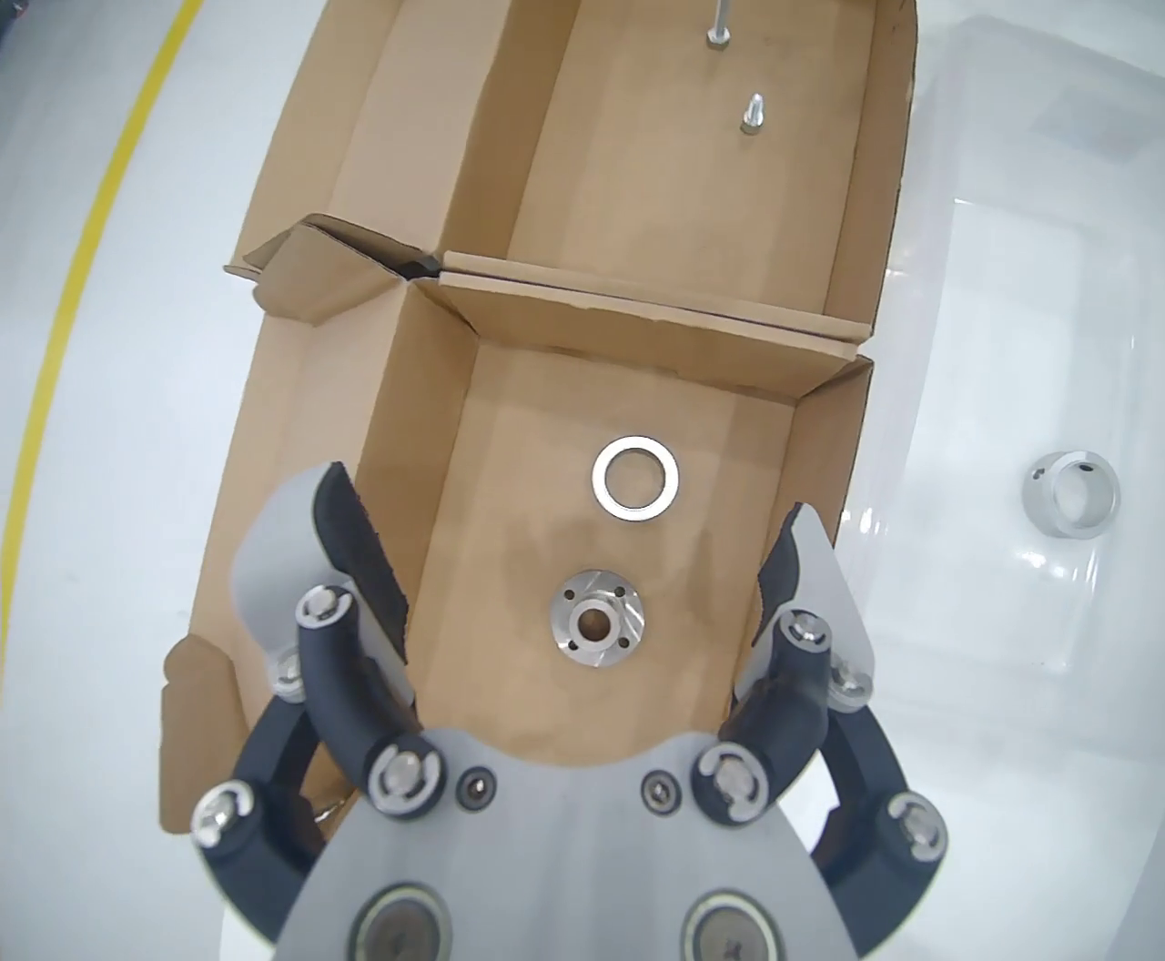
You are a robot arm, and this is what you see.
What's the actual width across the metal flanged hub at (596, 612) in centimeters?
5.5
